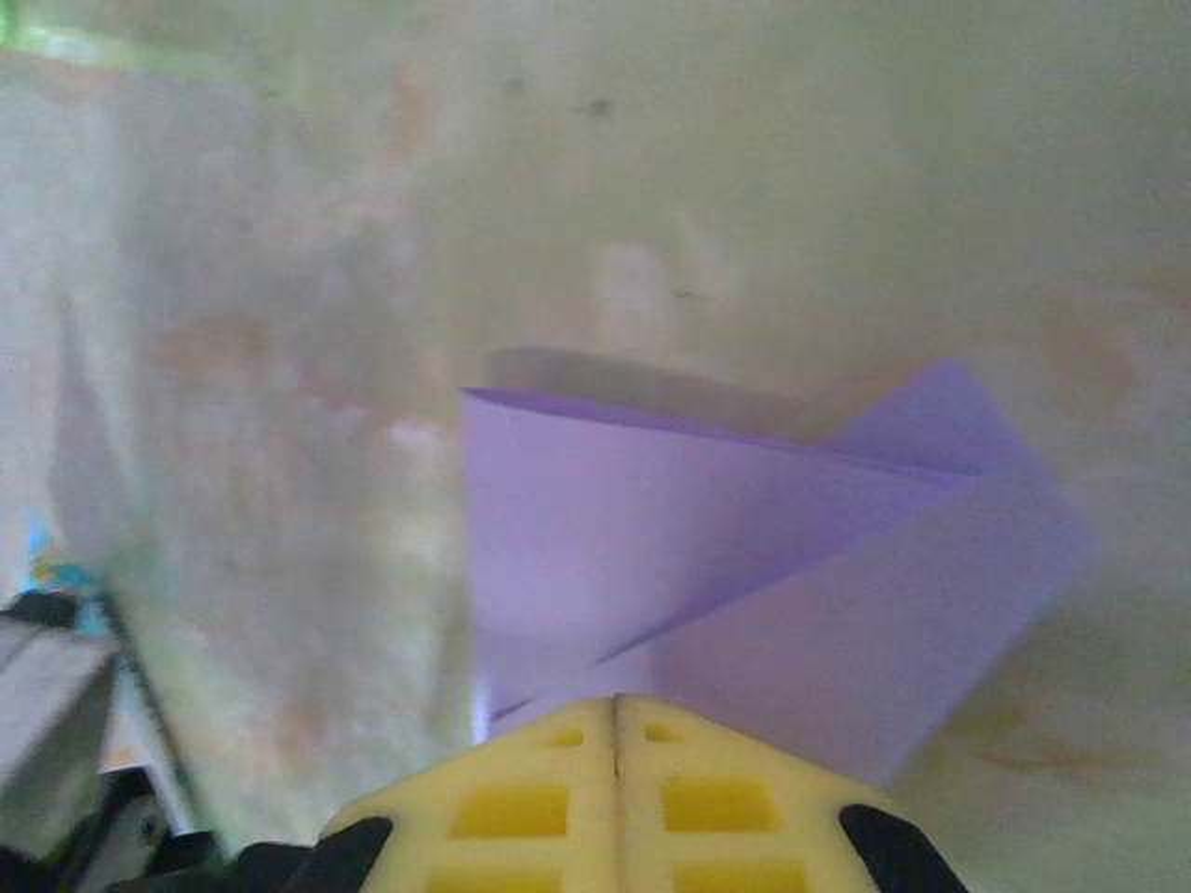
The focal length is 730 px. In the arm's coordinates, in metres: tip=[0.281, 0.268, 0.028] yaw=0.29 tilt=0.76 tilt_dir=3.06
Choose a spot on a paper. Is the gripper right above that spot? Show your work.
Paper: at (816, 596)
Spot straight below the gripper: (676, 690)
Gap right in the image: about 0.019 m
Gap up in the image: about 0.018 m
Image right, in the arm's axes = (cos(yaw), sin(yaw)) = (cos(0.29), sin(0.29)) = (0.958, 0.286)
Image up, in the arm's axes = (-sin(yaw), cos(yaw)) = (-0.286, 0.958)
Move = gap right * image right + gap up * image up = 0.019 * (0.958, 0.286) + 0.018 * (-0.286, 0.958) = (0.013, 0.023) m
Target = tip + move = (0.281, 0.268) + (0.013, 0.023) = (0.294, 0.291) m
Length of the move = sqrt(0.013^2 + 0.023^2) = 0.026 m
Lined up (within 0.02 m)? 0.026 >= 0.02, so no
